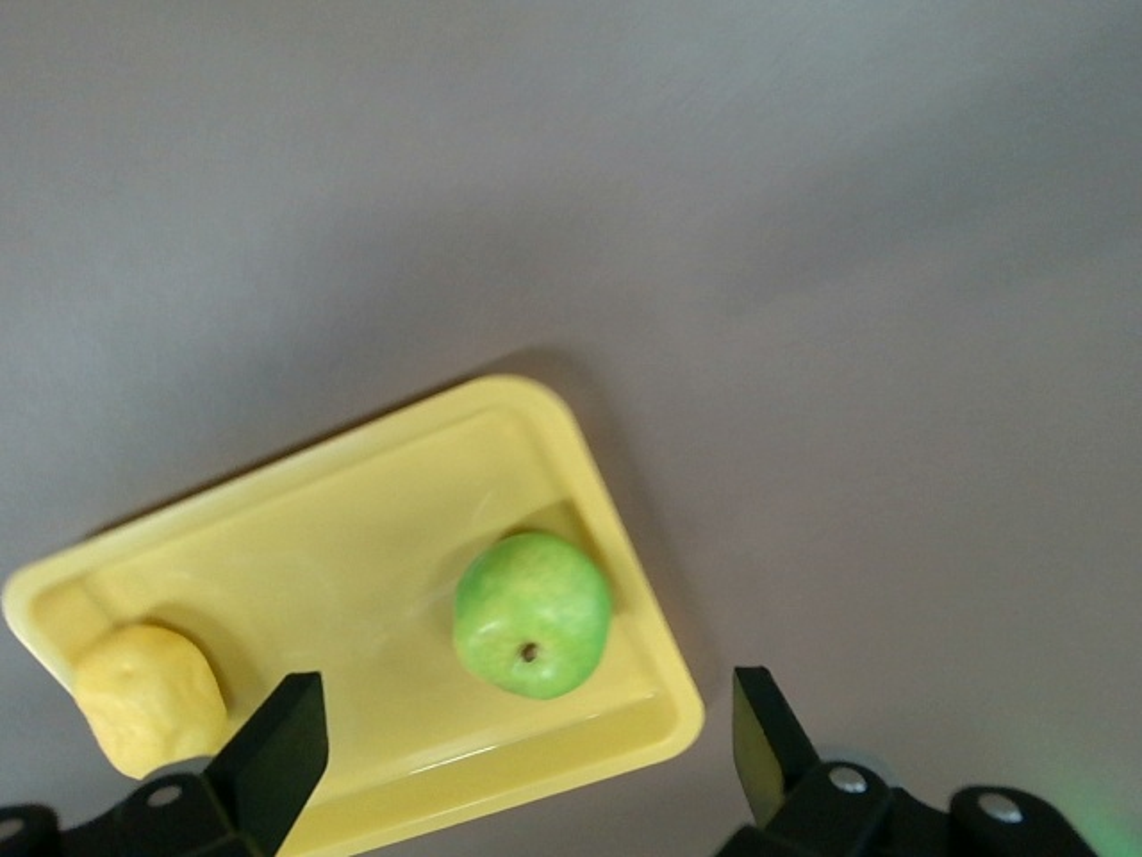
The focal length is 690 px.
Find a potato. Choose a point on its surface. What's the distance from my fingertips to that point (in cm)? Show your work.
Where the fingertips would meet: at (529, 682), depth ≈ 16.4 cm
Potato: at (148, 697), depth ≈ 36.5 cm
Ahead = object depth - fingertip depth = 36.5 - 16.4 = 20.1 cm
Right of the fingertips ≈ -21.6 cm
Down from the fingertips ≈ 8.2 cm
Straight-line distance = sqrt(ahead^2 + right^2 + down^2) = sqrt(20.1^2 + (-21.6)^2 + 8.2^2) = 30.6 cm
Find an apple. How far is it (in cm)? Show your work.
Location: (534, 613)
Edge pixels: (460, 578), (604, 650)
Span in pixels = sqrt((604 - 460)^2 + (650 - 578)^2) = 161 px
Actual span ≈ 8.0 cm
Depth = focal length * actual span / span in pixels = 690 * 8.0 / 161 = 34.3 cm
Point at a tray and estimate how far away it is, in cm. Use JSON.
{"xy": [537, 402], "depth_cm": 32.2}
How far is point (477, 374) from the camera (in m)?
0.348
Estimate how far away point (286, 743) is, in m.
0.129
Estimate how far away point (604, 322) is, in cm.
33.7
